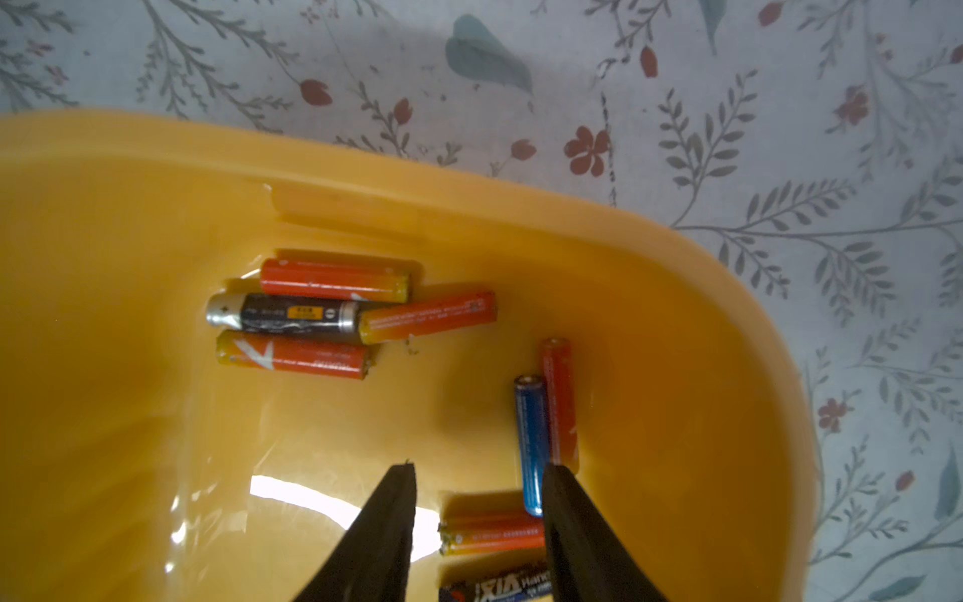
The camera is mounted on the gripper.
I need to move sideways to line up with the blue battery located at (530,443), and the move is 1.7 cm right.
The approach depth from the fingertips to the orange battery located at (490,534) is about 0.6 cm.
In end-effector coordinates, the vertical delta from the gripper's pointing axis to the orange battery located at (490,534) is 3.2 cm down.
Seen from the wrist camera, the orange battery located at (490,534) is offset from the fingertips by 0.4 cm right.
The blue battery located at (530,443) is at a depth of 11.2 cm.
